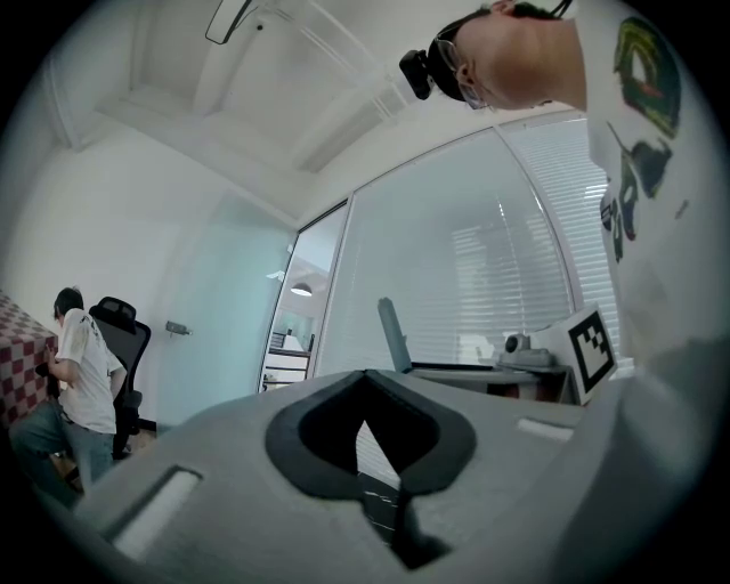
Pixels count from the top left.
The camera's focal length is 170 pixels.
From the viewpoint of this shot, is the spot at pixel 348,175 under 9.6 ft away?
yes
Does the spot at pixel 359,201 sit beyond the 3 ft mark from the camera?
yes
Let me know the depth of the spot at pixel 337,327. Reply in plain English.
It's 3.0 ft away.
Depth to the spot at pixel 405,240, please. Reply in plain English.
2.6 ft, roughly.
